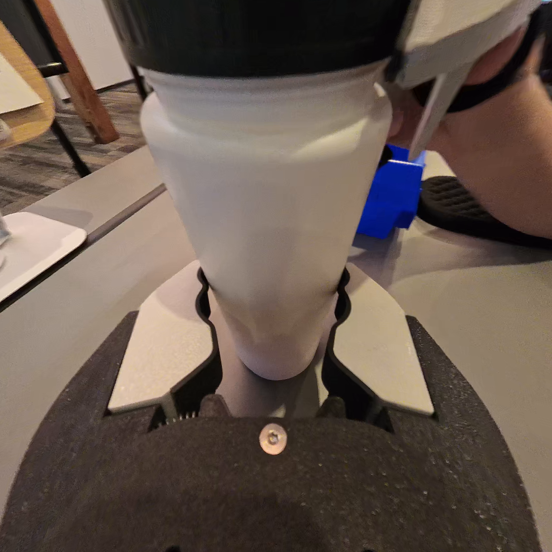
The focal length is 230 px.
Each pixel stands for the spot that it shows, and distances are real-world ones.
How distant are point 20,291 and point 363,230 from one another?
410 millimetres

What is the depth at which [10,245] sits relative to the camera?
30.4cm

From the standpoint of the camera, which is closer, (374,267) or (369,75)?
(369,75)

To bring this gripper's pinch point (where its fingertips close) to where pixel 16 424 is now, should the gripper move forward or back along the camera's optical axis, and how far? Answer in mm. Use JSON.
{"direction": "forward", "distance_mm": 30}

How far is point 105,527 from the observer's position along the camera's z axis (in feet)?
0.124

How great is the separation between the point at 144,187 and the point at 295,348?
1.346 feet

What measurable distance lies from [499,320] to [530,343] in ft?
0.086

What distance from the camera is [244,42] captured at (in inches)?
1.56

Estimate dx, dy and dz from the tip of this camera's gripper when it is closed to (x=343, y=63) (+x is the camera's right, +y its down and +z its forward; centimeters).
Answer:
(1.4, -3.2, -10.1)

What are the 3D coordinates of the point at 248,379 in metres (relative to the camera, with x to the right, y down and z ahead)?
(-0.023, 0.086, 0.193)

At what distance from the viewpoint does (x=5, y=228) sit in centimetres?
30.6

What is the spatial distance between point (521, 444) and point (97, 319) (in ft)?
1.195

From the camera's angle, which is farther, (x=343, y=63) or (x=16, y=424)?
(x=16, y=424)

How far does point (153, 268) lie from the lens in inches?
10.91

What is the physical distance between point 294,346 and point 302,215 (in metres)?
0.088

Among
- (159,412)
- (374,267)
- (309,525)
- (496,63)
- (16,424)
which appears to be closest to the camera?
(309,525)

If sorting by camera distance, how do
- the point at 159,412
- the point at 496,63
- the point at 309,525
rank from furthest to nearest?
the point at 496,63 → the point at 159,412 → the point at 309,525

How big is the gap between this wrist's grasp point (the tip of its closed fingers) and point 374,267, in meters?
0.172

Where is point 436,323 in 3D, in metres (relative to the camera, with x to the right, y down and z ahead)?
(0.155, 0.045, 0.223)

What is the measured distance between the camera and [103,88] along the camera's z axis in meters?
3.951

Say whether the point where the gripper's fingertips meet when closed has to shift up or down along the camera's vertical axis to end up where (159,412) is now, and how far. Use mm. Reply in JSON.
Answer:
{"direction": "down", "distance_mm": 43}

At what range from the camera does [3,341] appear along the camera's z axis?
219mm

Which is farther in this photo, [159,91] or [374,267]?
[374,267]

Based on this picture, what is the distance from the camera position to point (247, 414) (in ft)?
0.577

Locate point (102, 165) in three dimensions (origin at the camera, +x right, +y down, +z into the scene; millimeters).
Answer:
(-1584, -1013, 2117)

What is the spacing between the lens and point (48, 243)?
30.5cm

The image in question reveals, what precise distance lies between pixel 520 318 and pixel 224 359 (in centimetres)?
28.5
